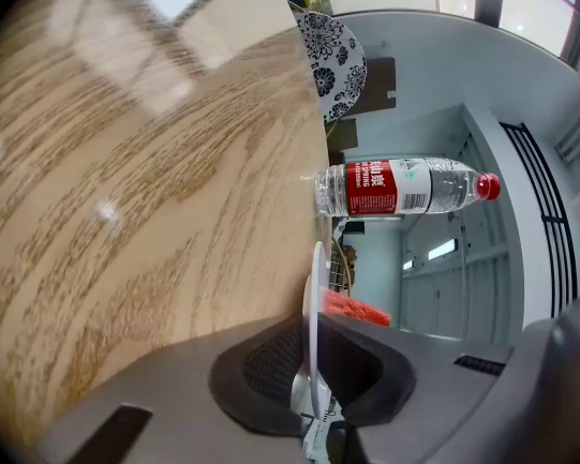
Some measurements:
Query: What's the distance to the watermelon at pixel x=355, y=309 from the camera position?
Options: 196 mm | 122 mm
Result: 122 mm
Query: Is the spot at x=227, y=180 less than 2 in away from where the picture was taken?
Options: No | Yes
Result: No
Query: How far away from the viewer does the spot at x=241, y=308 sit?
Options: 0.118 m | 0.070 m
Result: 0.070 m
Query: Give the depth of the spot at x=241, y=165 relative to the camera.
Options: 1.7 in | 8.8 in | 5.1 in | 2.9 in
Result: 2.9 in
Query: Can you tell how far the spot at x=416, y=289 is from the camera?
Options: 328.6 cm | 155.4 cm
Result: 328.6 cm
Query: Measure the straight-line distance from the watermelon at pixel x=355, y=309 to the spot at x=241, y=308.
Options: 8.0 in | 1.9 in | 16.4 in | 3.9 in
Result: 3.9 in
